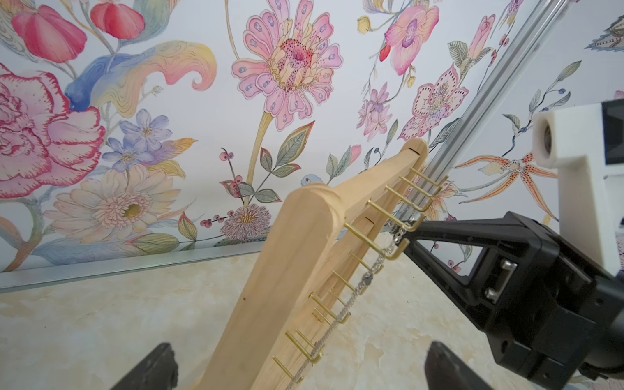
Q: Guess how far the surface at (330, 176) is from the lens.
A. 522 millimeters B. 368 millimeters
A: A
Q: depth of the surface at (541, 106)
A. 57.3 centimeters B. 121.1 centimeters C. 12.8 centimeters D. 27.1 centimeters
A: A
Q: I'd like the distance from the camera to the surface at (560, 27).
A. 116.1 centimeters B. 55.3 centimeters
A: B
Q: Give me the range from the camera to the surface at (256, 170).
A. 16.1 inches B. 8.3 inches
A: A
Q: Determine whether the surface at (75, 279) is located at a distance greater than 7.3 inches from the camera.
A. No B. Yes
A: B
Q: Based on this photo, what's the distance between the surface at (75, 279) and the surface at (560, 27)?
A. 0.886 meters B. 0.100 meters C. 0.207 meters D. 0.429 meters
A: A
